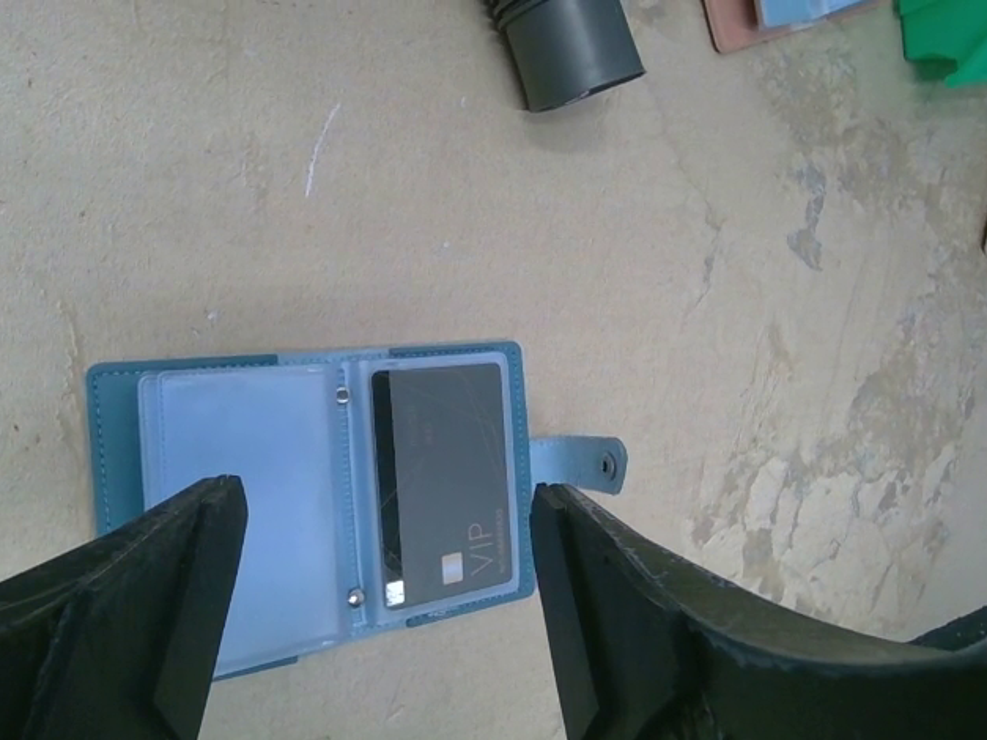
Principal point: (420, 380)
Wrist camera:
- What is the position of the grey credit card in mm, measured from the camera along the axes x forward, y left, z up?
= 250, -6, -9
